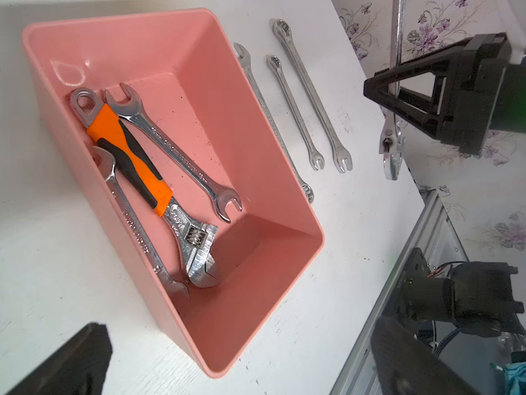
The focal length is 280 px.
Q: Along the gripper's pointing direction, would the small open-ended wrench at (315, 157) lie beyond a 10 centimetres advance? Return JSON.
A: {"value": true}
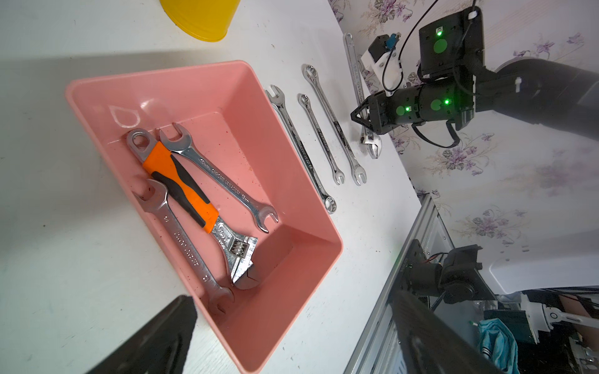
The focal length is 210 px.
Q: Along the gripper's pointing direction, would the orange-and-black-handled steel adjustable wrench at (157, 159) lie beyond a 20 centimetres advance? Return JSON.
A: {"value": false}
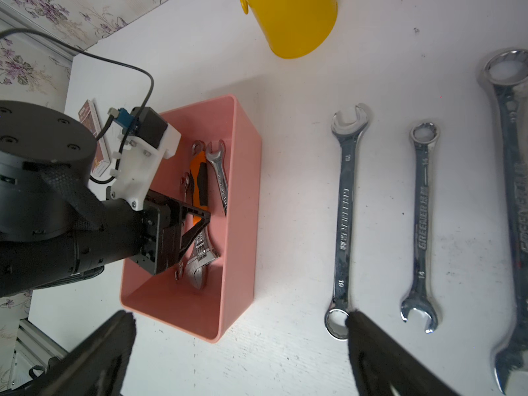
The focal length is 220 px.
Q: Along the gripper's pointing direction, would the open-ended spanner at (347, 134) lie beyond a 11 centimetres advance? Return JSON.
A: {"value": true}
